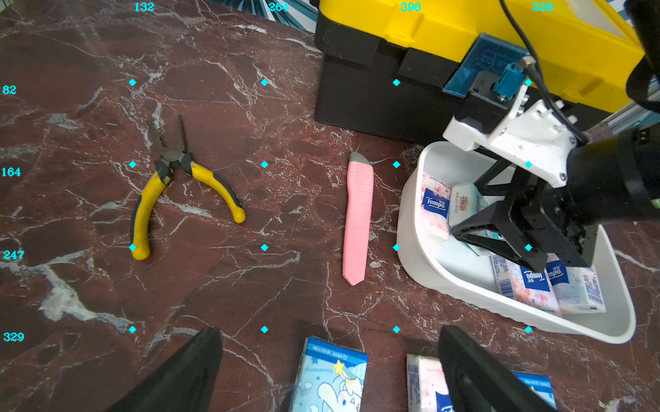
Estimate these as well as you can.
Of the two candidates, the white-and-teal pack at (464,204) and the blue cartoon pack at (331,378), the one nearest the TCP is the blue cartoon pack.
